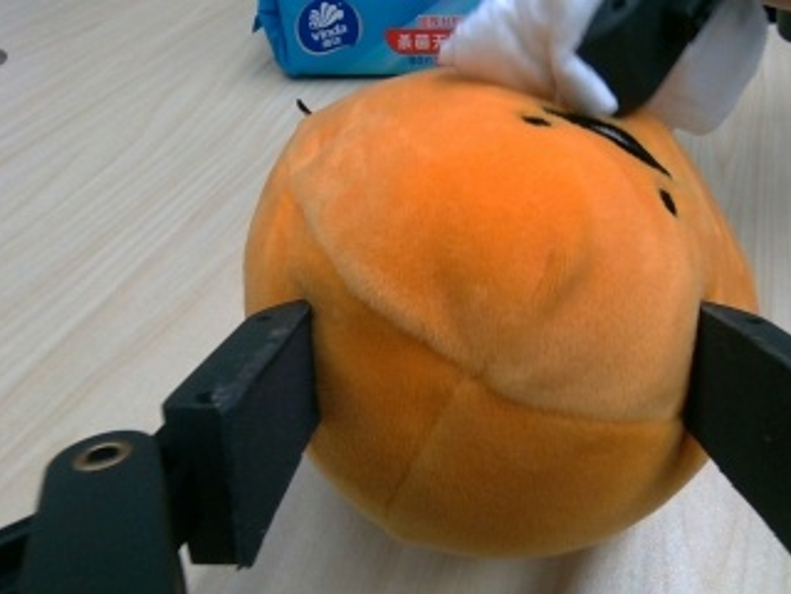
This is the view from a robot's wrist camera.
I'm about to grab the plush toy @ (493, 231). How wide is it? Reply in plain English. About 7.9 cm across.
